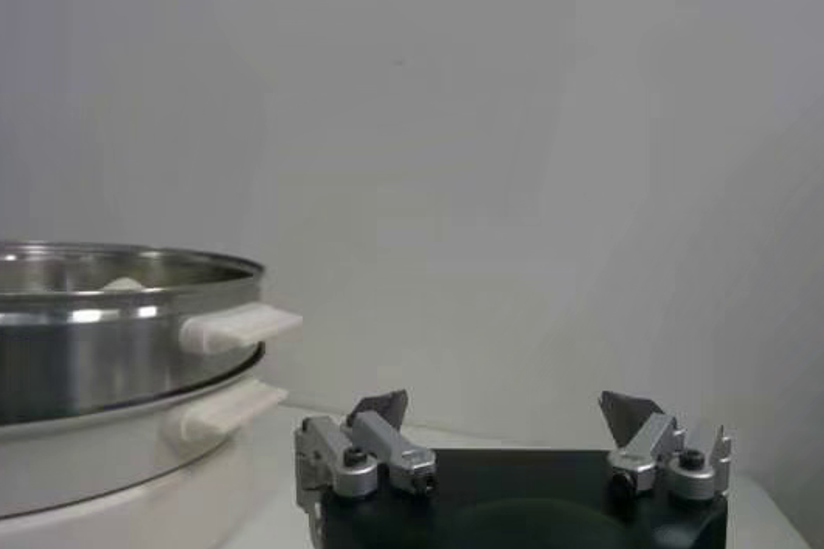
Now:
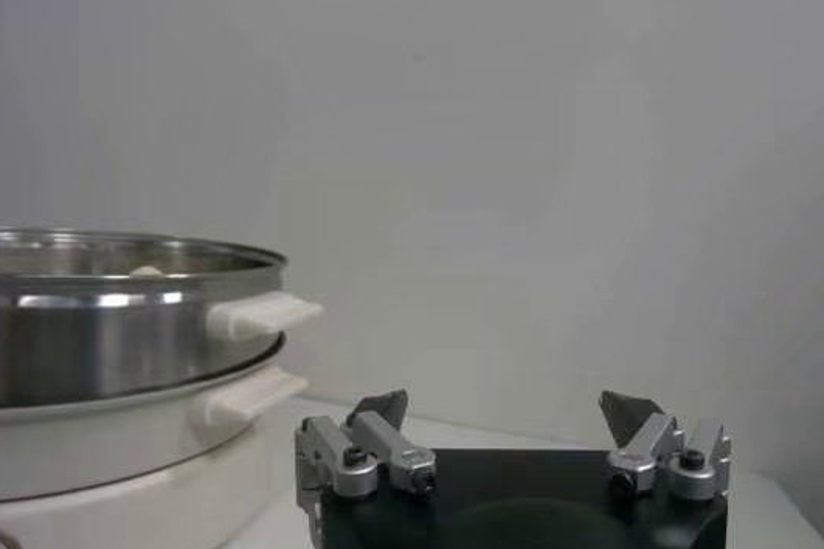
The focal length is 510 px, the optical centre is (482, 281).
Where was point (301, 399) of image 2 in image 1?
[286, 407]
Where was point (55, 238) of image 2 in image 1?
[29, 250]
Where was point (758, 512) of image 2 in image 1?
[739, 511]
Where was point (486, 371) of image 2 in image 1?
[470, 376]
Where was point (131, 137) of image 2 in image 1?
[109, 146]
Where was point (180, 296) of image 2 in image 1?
[155, 310]
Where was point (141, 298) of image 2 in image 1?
[115, 313]
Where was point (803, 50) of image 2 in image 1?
[776, 54]
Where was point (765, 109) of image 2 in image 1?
[741, 113]
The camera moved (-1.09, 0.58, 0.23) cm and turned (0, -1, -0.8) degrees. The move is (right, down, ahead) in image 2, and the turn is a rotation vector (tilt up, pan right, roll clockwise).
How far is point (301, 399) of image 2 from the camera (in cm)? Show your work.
Same point in image 1: (286, 407)
Lens distortion: small
Without the rotation = (286, 407) rotated by (0, 1, 0.8) degrees = (294, 404)
Disparity in x = 294 - 301 = -7 px, too small to triangulate
Estimated depth ≈ 70.4 cm
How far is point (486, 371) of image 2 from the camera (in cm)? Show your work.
Same point in image 1: (470, 376)
Lens distortion: small
Without the rotation = (470, 376) rotated by (0, 1, 0.8) degrees = (478, 376)
Disparity in x = 478 - 486 = -8 px, too small to triangulate
Estimated depth ≈ 66.2 cm
